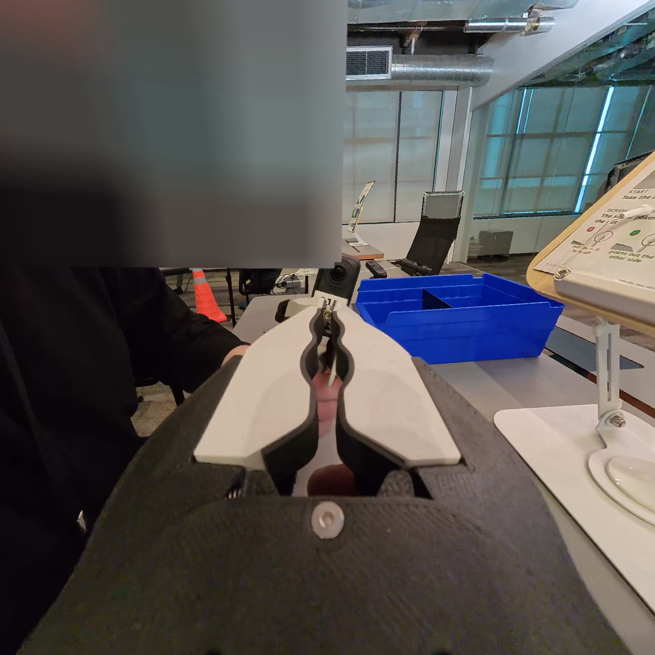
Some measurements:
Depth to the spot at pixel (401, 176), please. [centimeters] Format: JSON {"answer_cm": 492.0}
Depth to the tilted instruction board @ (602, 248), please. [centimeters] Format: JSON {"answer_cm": 26.2}
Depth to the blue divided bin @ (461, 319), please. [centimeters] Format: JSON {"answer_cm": 41.2}
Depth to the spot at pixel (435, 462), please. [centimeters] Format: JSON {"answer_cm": 6.4}
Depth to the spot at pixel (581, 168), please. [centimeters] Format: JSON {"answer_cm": 485.2}
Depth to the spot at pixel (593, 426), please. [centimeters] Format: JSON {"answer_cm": 31.2}
